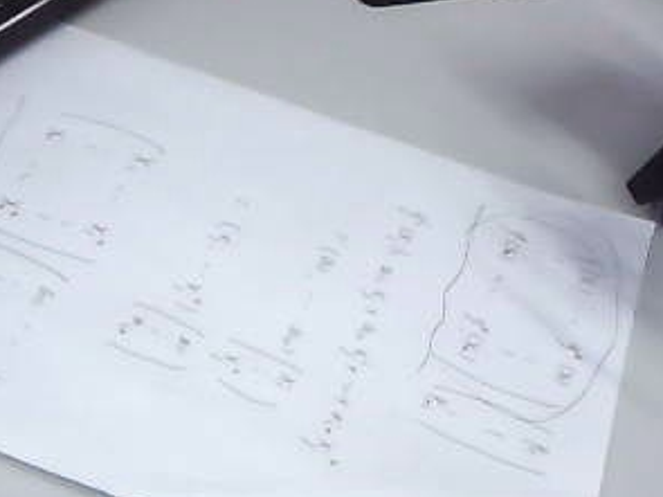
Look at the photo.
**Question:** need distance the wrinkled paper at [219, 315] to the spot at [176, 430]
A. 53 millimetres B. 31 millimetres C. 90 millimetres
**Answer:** A

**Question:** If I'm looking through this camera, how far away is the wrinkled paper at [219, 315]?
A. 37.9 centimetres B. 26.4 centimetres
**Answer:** A

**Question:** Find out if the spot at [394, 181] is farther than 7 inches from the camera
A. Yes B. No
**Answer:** A

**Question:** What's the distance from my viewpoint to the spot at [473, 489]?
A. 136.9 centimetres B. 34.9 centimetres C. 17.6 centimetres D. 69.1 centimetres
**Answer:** B

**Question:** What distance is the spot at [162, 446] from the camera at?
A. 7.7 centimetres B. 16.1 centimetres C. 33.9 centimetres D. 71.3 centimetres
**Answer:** C

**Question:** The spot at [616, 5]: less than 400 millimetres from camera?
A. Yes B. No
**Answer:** B

